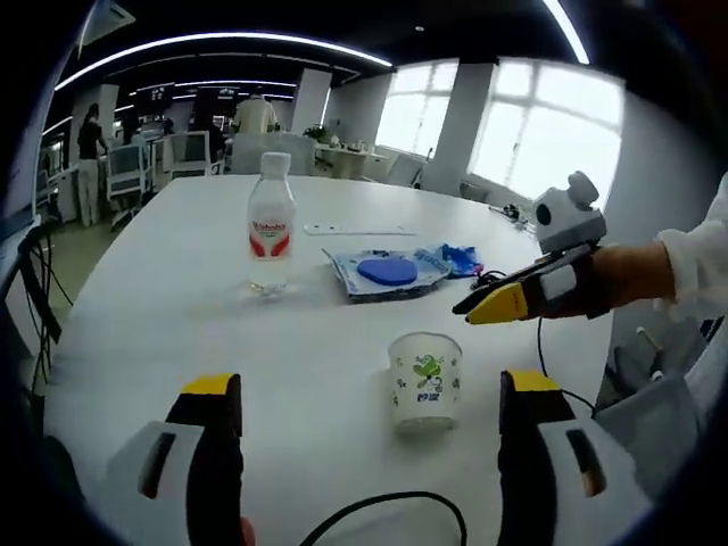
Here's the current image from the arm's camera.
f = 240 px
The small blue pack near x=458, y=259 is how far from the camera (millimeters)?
Its depth is about 504 mm.
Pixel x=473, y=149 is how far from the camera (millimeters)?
Its depth is about 2513 mm.
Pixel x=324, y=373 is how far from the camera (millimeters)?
Its depth is about 216 mm.
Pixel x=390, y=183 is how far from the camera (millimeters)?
Its depth is about 2093 mm.
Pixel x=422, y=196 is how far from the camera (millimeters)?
Its depth is about 1131 mm.
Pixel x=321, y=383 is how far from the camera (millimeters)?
Its depth is about 205 mm.
